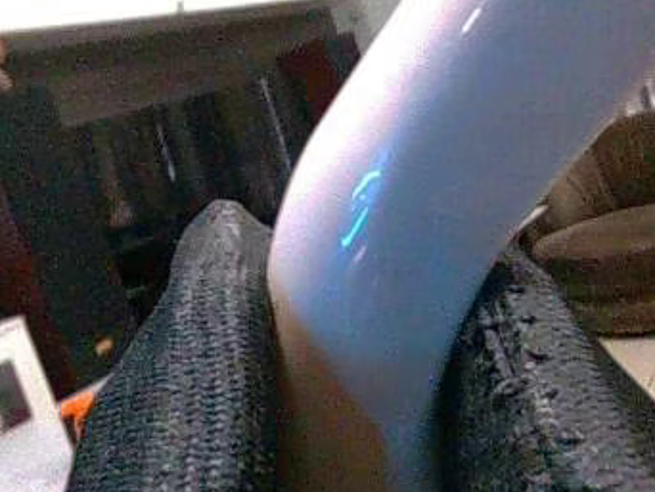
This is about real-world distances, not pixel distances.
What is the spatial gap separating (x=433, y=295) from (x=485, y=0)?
2.6 cm

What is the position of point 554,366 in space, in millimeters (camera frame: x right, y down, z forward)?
(19, 10, 68)

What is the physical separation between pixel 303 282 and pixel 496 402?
20 mm

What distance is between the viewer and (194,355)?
2.60 inches

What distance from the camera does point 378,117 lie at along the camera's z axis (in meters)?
0.070

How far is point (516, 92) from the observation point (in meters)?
0.068

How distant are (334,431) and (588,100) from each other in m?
0.038

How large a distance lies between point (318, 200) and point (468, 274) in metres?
0.015

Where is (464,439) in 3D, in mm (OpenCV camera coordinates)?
(12, 17, 70)

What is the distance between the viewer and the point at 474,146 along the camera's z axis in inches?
2.69

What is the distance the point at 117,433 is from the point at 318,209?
0.026 meters

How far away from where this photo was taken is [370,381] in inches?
2.85

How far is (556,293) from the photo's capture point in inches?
3.04

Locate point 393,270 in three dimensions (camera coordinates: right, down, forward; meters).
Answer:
(0.006, 0.002, 0.070)

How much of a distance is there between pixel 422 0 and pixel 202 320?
3.6 centimetres

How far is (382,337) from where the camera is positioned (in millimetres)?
71

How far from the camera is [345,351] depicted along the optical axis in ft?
0.235

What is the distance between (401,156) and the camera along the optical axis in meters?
0.069
